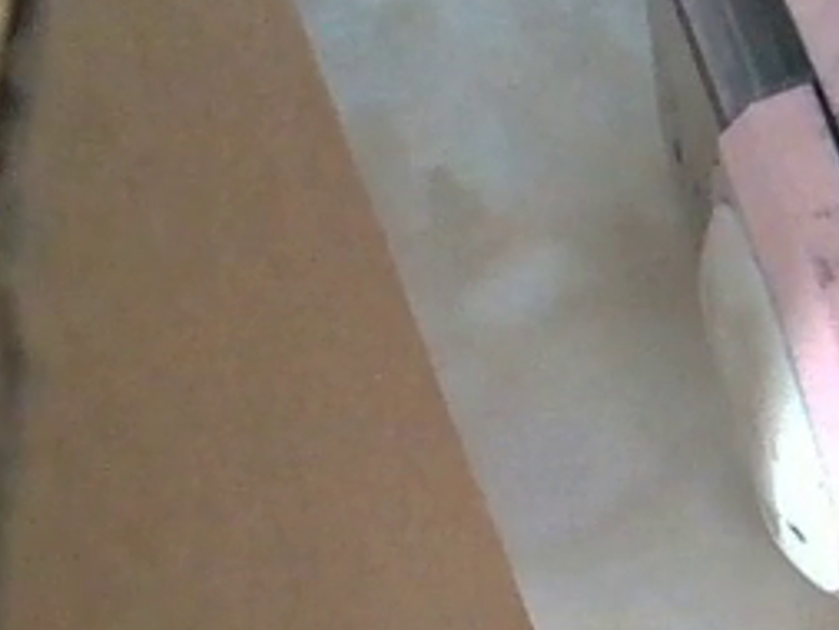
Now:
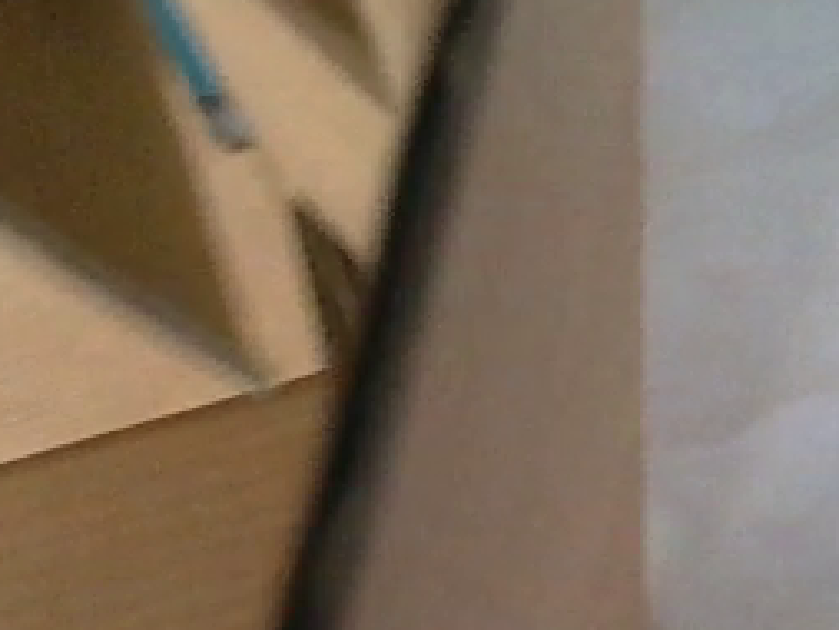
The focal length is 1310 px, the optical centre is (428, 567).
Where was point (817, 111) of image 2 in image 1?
[609, 526]
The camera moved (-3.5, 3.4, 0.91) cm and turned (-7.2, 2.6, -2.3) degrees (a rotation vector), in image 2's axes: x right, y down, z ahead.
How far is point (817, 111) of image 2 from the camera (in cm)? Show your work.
Match in image 1: (609, 526)
Lens distortion: small
Without the rotation = (609, 526) rotated by (7.2, -2.6, 2.3) degrees = (555, 367)
Shift in x = 555 - 817 = -262 px
Pixels from centre = 555 - 428 = 127 px
Depth = (focal length * move right - pixels from centre * move ahead) / shift = (1310 * (-3.5) - 127 * 0.91) / (-262) = (-4585 - 115.57) / (-262) = -4700.57 / (-262) = 17.9 cm
